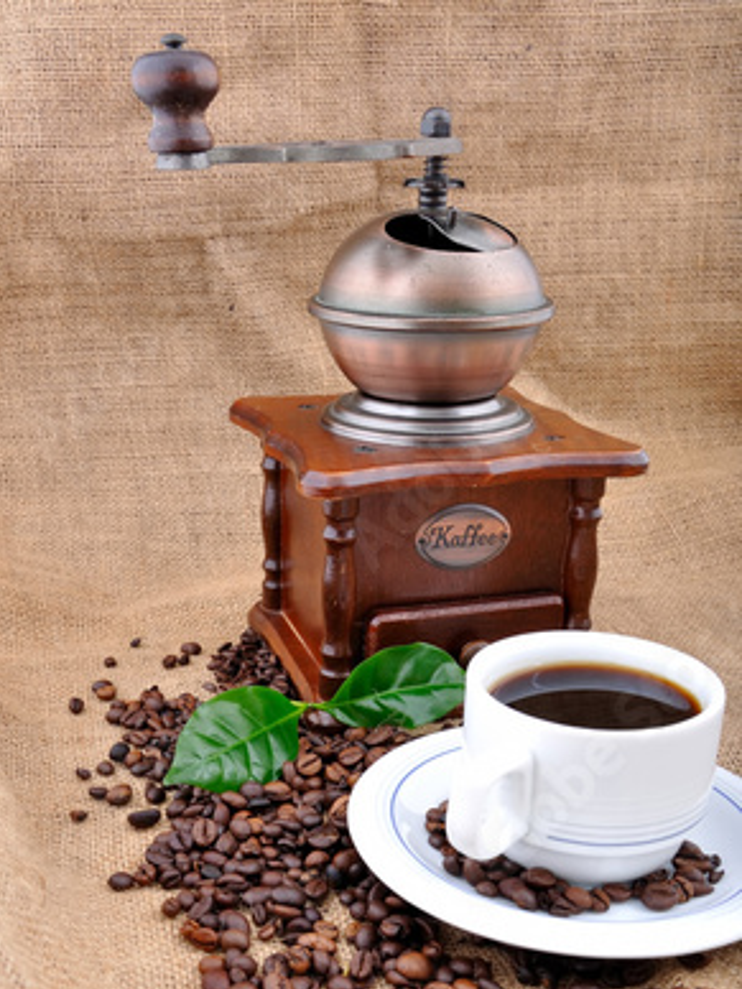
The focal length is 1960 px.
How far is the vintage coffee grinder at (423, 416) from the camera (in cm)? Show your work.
Opposite edges: (174, 33), (320, 695)
True size: about 26.0 cm
Size in the image = sqrt((320 - 174)^2 + (695 - 33)^2) = 678 px
Distance = focal length * true size / size in the image = 1960 * 26.0 / 678 = 75.2 cm
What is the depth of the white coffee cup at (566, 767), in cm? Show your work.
Opposite edges: (452, 769), (716, 769)
True size: about 8.0 cm
Size in the image = 716 - 452 = 264 px
Distance = focal length * true size / size in the image = 1960 * 8.0 / 264 = 59.4 cm
